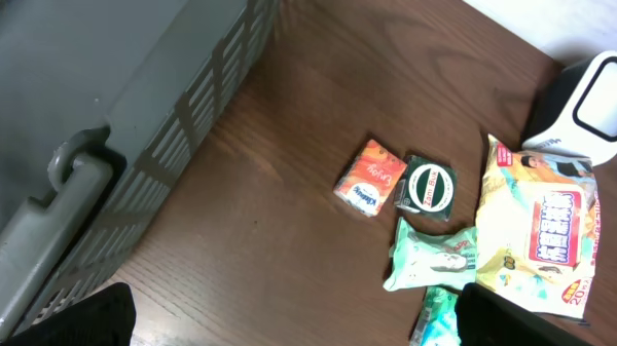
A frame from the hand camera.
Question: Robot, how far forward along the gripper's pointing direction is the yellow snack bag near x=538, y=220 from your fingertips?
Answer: 25.1 cm

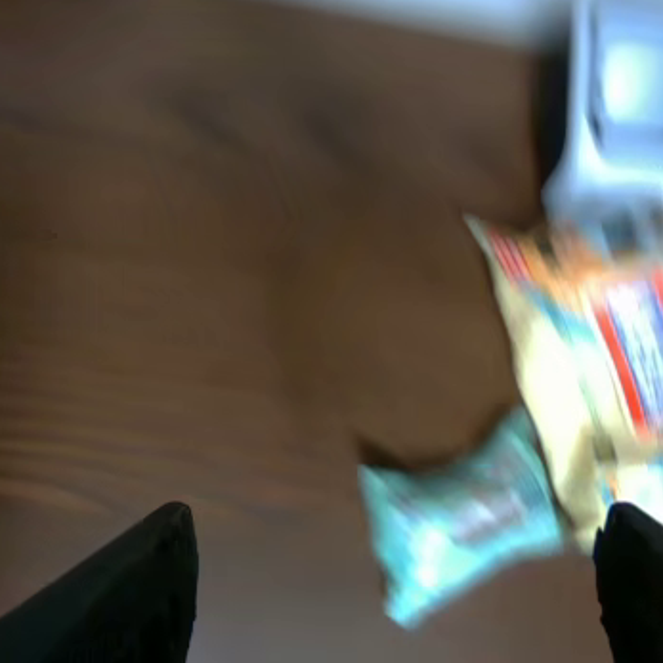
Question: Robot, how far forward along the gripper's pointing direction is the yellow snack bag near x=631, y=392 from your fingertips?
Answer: 23.0 cm

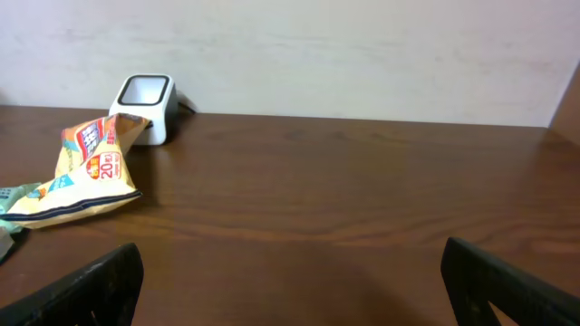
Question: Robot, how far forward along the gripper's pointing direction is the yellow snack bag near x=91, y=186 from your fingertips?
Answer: 19.2 cm

